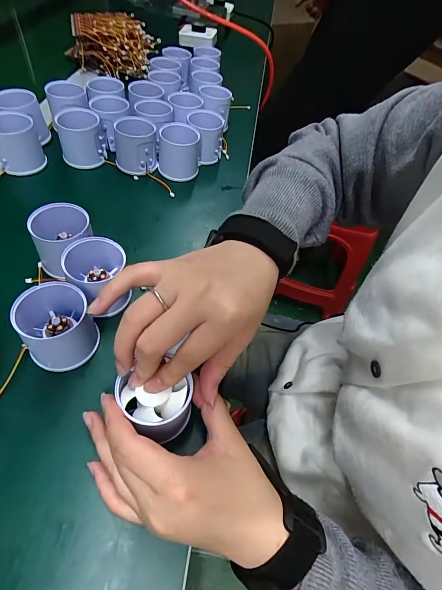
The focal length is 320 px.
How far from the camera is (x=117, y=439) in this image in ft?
0.61

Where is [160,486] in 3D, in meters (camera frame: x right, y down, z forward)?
(-0.033, 0.104, 0.176)

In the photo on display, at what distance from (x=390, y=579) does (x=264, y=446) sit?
23.6 cm

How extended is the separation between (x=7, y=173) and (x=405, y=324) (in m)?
0.46

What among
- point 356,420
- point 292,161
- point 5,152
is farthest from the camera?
point 5,152

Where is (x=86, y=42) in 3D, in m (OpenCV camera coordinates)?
(-0.237, -0.443, 0.570)

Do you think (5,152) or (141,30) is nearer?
(5,152)

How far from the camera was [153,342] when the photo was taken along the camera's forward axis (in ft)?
0.63

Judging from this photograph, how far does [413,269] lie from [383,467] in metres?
0.14

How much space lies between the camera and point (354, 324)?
272 mm

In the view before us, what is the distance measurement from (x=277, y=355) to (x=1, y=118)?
47.5cm

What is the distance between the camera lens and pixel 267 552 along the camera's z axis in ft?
0.63

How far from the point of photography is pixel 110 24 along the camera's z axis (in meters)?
0.59

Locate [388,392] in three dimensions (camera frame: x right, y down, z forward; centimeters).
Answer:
(12.1, 7.1, 23.5)

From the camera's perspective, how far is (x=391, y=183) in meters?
0.27

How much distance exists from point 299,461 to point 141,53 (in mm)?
698

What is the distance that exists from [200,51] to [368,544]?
75.3cm

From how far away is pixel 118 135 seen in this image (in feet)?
1.33

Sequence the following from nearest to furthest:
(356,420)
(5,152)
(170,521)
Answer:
(170,521), (356,420), (5,152)

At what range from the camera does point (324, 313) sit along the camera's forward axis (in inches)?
47.86

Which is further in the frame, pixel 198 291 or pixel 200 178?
pixel 200 178

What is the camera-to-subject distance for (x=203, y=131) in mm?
432

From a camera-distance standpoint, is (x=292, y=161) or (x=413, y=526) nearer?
(x=413, y=526)
